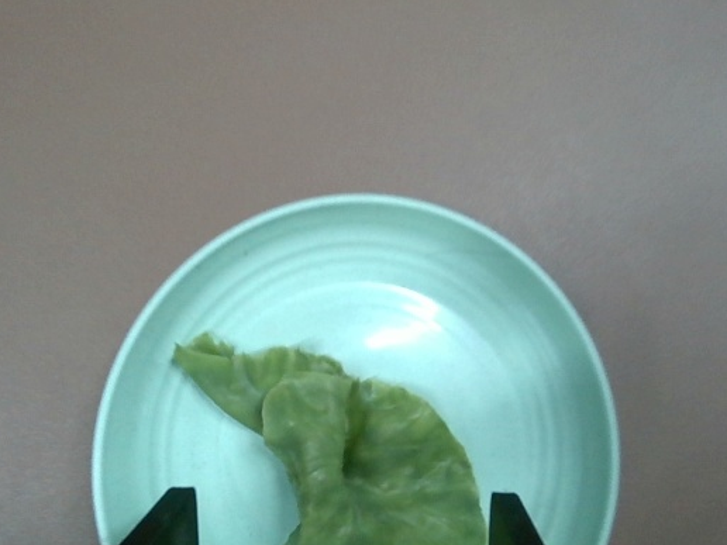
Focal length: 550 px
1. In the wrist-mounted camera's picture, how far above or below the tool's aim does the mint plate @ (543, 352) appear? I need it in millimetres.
up: 39 millimeters
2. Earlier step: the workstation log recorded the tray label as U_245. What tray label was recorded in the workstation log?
The recorded tray label was U_245.
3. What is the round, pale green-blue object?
A plate
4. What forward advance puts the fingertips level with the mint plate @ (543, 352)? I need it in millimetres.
80 millimeters
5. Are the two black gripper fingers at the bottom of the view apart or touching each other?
Apart
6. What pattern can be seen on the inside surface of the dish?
It has faint concentric rings running around it.
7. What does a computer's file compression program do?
It makes files take up less storage space by encoding their data more efficiently.
